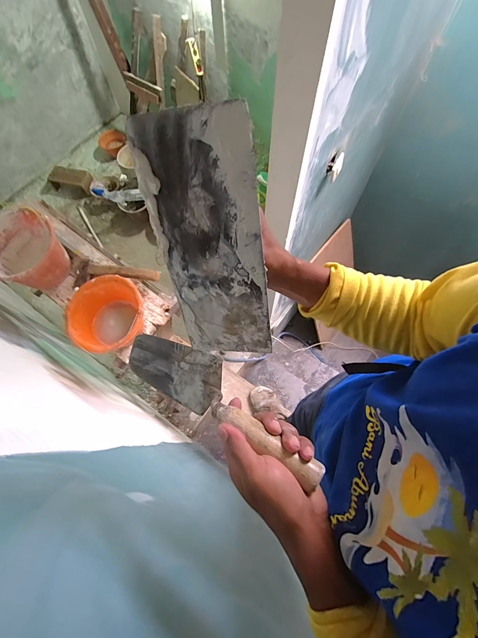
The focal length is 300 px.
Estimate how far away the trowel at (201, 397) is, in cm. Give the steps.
Endpoints: (135, 339), (324, 470)
True size ≈ 29.4 cm
Size in the image = √((324 - 135)² + (470 - 339)²) = 230 px
Depth = focal length × true size / size in the image = 300 × 29.4 / 230 = 38.3 cm
